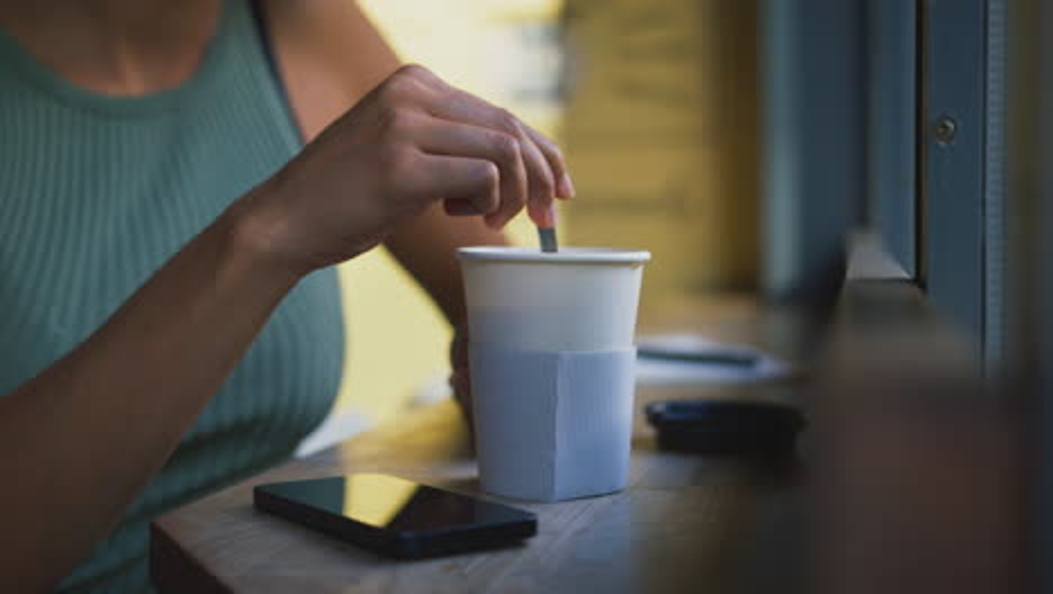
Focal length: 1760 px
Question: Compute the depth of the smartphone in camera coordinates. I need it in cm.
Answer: 78.1 cm.

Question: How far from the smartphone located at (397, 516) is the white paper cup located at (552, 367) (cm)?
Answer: 11.4 cm.

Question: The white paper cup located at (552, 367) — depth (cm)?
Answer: 84.5 cm.

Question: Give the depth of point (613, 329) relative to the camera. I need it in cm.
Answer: 86.2 cm.

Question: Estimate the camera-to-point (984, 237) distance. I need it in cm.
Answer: 87.2 cm.

